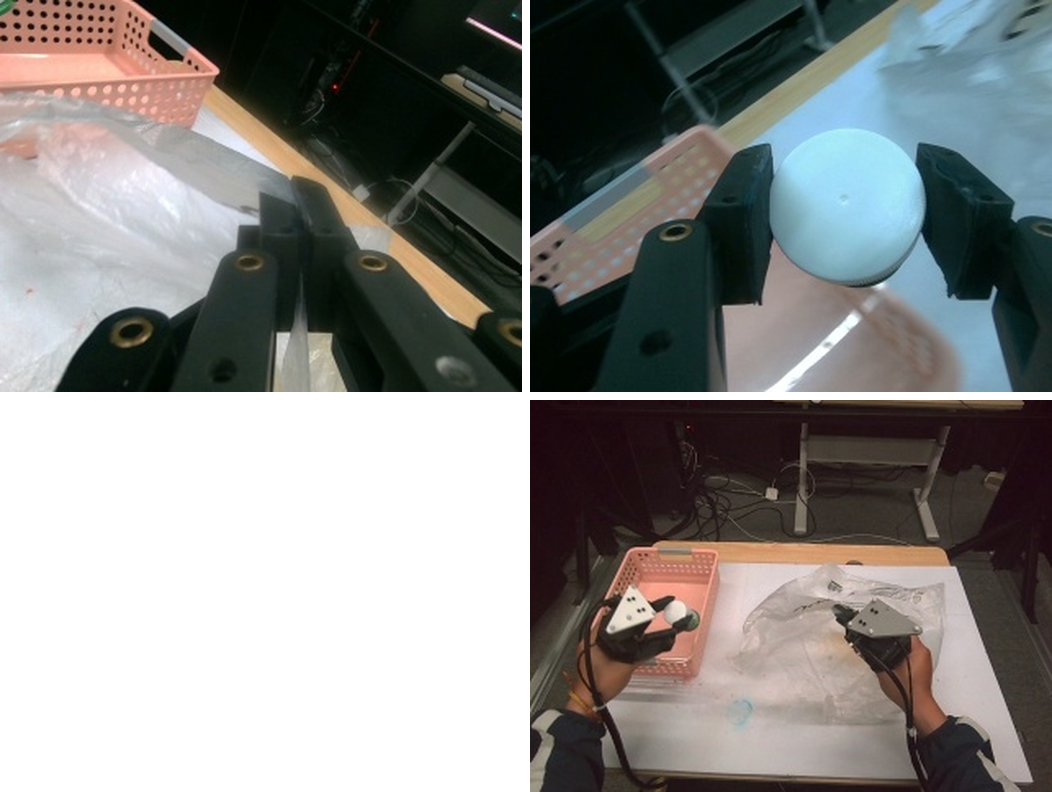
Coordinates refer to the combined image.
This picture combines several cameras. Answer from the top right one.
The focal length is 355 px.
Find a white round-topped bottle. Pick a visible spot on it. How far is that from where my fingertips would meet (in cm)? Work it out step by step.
Where the fingertips would meet: pixel (841, 181), depth ≈ 10.8 cm
White round-topped bottle: pixel (848, 204), depth ≈ 9.7 cm
Ahead = object depth - fingertip depth = 9.7 - 10.8 = -1.1 cm
Right of the fingertips ≈ 0.2 cm
Down from the fingertips ≈ 0.7 cm
Straight-line distance = √(ahead² + right² + down²) = √((-1.1)² + 0.2² + 0.7²) = 1.3 cm
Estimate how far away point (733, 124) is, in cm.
49.0
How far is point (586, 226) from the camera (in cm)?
32.1
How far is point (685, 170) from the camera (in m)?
0.329
